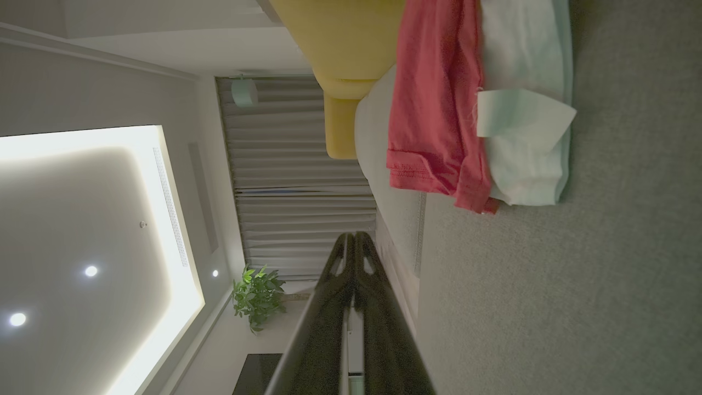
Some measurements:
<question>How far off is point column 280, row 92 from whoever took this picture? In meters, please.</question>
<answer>Roughly 3.411 meters.</answer>
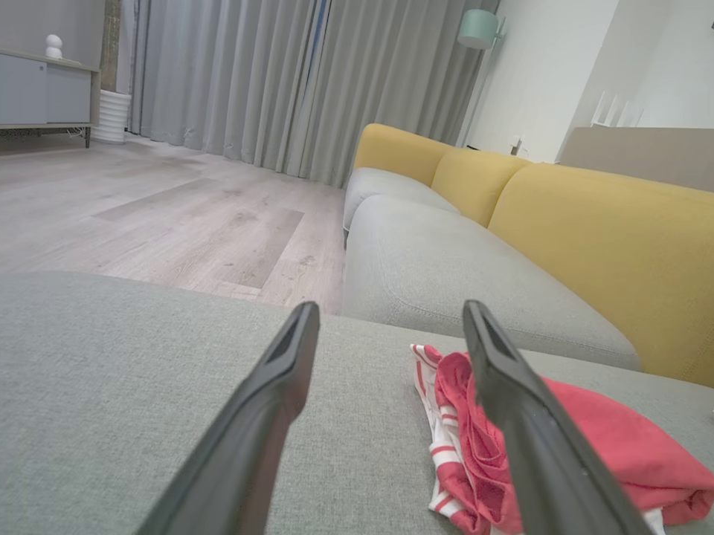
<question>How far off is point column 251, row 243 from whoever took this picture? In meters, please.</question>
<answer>Roughly 1.627 meters.</answer>
